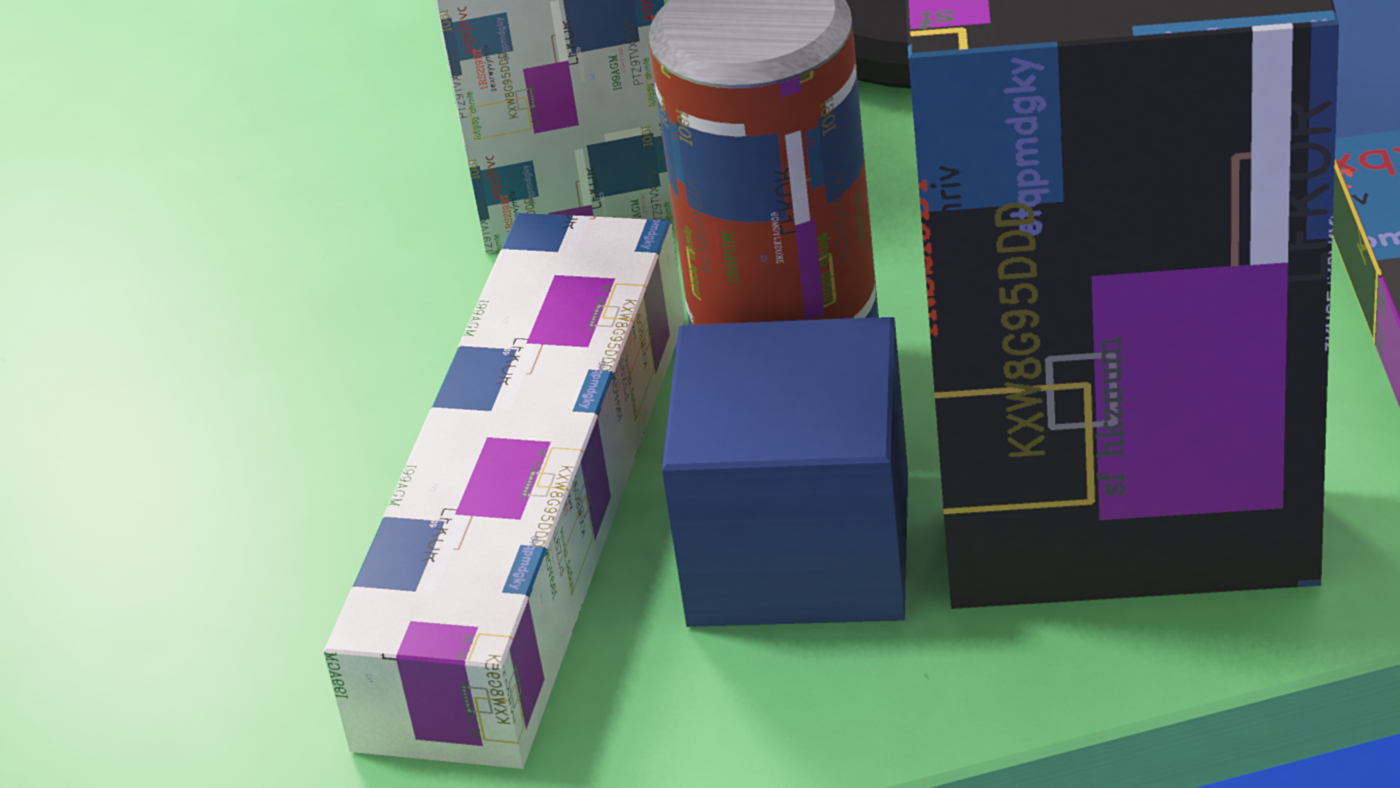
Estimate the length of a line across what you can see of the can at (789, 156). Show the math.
Real span ≈ 5.2 cm
Edges: (667, 168), (863, 150)
Span in the image = √((863 − 667)² + (168 − 150)²) = 197 px
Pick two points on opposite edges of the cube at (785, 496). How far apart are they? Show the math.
Real span ≈ 8.0 cm
Edges: (780, 321), (789, 623)
Span in the image = √((789 − 780)² + (623 − 321)²) = 302 px
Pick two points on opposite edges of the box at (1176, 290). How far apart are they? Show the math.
Real span ≈ 9.6 cm
Edges: (928, 304), (1330, 282)
Span in the image = √((1330 − 928)² + (304 − 282)²) = 403 px
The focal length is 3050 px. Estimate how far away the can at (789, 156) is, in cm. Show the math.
Depth = focal length × real span / span in the image = 3050 × 5.2 / 197 = 80.5 cm
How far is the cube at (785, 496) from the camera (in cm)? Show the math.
Depth = focal length × real span / span in the image = 3050 × 8.0 / 302 = 80.8 cm
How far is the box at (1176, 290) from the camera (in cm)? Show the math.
Depth = focal length × real span / span in the image = 3050 × 9.6 / 403 = 72.7 cm
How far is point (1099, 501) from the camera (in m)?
0.780
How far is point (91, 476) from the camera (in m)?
0.887
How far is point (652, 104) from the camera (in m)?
0.923
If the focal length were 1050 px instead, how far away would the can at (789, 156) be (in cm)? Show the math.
Depth = focal length × real span / span in the image = 1050 × 5.2 / 197 = 27.7 cm
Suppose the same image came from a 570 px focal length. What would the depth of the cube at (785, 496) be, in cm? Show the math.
Depth = focal length × real span / span in the image = 570 × 8.0 / 302 = 15.1 cm
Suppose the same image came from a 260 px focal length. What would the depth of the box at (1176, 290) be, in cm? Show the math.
Depth = focal length × real span / span in the image = 260 × 9.6 / 403 = 6.2 cm
